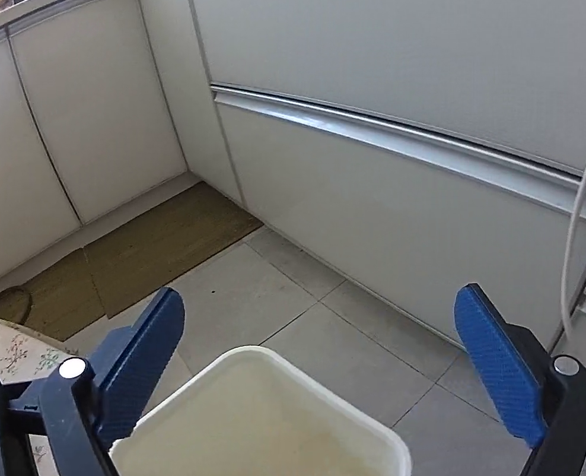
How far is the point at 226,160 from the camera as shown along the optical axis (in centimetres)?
84.3

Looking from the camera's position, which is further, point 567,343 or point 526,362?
point 567,343

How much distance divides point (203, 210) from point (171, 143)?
0.791 feet

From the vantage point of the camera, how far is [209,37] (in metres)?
0.61

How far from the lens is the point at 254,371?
0.38 m

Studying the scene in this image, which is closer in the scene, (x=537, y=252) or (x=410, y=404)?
(x=537, y=252)

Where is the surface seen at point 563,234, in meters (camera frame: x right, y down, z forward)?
(0.249, 0.004, 0.273)

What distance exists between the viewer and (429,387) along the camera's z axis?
1.789 feet

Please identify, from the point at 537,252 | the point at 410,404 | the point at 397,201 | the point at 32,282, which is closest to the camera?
the point at 537,252

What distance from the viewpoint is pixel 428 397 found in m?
0.53

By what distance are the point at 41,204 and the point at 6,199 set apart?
11.8 centimetres

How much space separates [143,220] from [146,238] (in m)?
0.11

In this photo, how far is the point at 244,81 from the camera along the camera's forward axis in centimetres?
59.5

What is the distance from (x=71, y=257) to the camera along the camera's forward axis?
1.04 meters

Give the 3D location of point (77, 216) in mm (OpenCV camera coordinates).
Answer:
(-669, -48, 996)

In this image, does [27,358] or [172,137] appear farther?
[172,137]

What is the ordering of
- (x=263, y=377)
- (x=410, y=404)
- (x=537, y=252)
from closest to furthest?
1. (x=537, y=252)
2. (x=263, y=377)
3. (x=410, y=404)

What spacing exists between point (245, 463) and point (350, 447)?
16.3 cm

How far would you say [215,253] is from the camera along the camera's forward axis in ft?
3.06

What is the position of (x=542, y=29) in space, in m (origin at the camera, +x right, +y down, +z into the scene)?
(0.187, -0.152, 0.194)

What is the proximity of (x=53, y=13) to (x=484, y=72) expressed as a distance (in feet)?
3.39

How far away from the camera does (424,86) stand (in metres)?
0.32

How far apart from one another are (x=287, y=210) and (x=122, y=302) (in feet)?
1.63
